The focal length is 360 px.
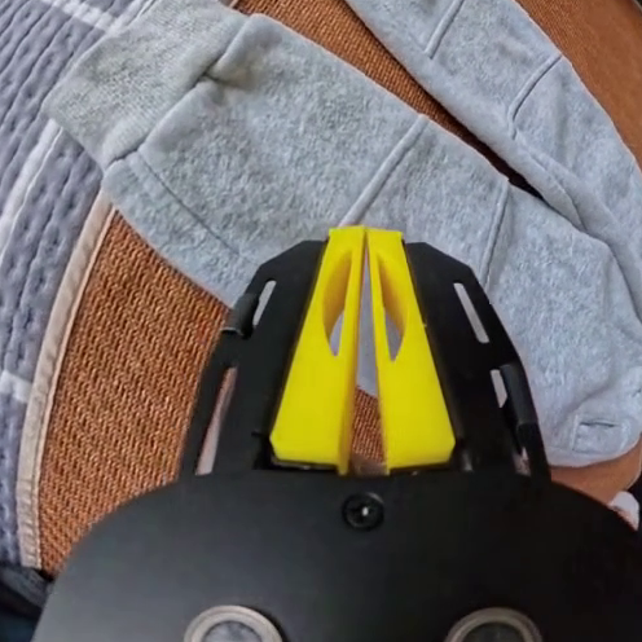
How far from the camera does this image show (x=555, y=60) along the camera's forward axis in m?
0.371

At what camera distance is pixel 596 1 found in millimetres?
459

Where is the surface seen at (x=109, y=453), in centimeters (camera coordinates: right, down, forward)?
(-17.6, 11.8, 27.6)

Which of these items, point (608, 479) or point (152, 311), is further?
point (608, 479)

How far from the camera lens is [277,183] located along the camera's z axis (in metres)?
0.283

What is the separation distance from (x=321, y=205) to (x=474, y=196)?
0.170 m

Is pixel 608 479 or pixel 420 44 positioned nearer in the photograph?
pixel 420 44

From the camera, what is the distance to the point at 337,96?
0.286 m

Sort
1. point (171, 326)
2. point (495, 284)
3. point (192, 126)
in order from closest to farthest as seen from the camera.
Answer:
point (192, 126)
point (171, 326)
point (495, 284)

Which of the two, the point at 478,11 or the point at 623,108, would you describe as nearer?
the point at 478,11

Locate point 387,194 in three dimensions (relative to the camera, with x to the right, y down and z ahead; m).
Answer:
(0.062, -0.118, 0.323)

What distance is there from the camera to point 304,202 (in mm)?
296

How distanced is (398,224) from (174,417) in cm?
26.6

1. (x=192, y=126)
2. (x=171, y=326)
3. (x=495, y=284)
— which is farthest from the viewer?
(x=495, y=284)

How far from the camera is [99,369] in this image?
271 mm

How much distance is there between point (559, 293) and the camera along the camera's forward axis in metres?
0.405

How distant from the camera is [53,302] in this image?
248mm

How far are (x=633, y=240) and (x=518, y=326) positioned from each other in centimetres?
34.1

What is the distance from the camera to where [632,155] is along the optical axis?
0.456m

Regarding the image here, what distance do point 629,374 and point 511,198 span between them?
423 millimetres

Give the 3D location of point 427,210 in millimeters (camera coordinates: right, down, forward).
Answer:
(106, -108, 339)

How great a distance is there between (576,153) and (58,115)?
636mm

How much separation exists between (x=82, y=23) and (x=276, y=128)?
0.213 meters
